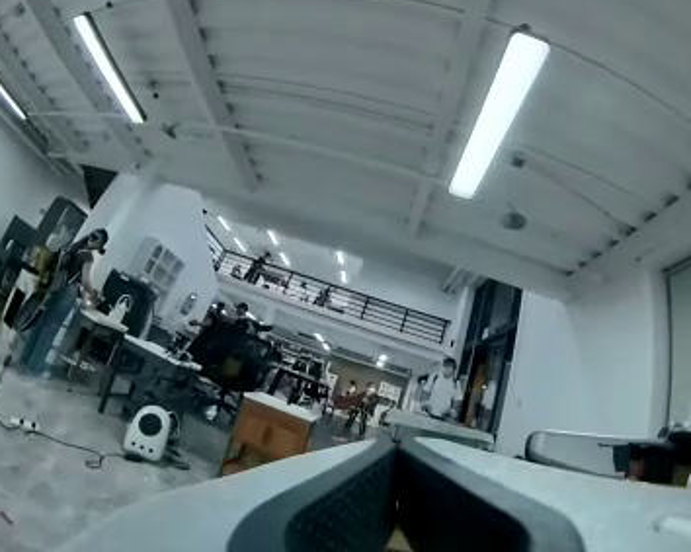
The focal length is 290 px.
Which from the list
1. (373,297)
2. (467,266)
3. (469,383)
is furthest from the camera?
(373,297)

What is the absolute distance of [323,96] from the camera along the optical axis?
2092 mm

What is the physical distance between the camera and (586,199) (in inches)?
72.77

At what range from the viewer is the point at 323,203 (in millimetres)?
3319

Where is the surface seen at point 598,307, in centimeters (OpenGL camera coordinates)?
(246.8, -28.6, -223.3)

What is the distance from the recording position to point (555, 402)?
243.4 centimetres

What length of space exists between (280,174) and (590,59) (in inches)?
116.76

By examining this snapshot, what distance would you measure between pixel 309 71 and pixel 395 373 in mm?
5169

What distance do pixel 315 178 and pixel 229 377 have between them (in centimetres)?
247.4

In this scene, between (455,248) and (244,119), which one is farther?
(455,248)

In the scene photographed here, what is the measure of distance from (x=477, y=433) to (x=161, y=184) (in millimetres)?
5184

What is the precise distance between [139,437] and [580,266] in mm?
4374

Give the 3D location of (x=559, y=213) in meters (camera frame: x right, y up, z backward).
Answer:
(1.826, 0.574, -2.111)

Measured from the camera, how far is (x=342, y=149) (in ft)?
8.308

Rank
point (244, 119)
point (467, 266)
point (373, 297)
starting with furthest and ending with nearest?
point (373, 297), point (467, 266), point (244, 119)

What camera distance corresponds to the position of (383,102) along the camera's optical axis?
1943mm

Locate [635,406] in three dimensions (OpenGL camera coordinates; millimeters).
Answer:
(2185, -1003, -1458)

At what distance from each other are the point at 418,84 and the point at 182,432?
11.623ft

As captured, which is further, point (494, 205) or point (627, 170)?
point (494, 205)

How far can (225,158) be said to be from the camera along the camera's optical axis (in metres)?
3.288

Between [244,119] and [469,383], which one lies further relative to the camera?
[469,383]

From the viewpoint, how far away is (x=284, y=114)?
2386 millimetres

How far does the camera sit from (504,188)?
2176 mm
